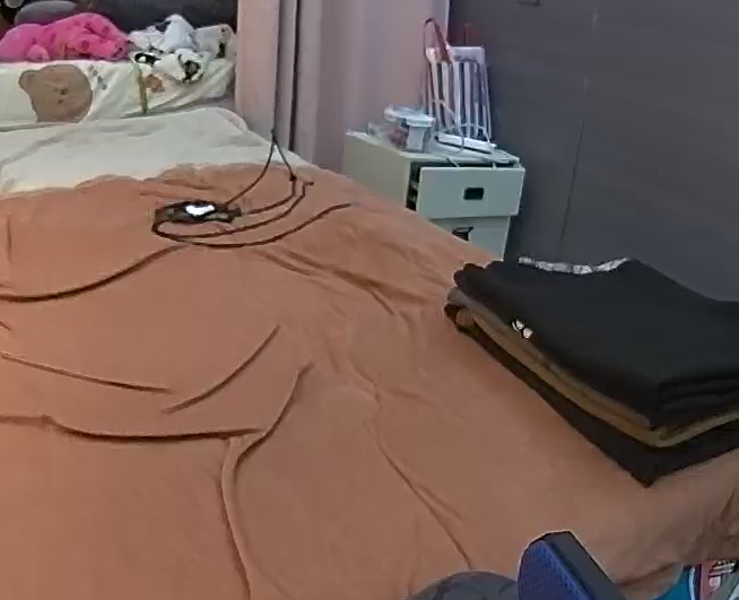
* **the point at x=162, y=128 depth (from camera):** 163.4 cm
* **the point at x=84, y=592 range from camera:** 38.7 cm
* **lens-to-bed located at x=17, y=408 distance:** 55.9 cm
* **camera-to-point at x=10, y=17 distance:** 200.4 cm
* **est. distance the bed located at x=17, y=408 to the point at x=523, y=281:** 55.1 cm
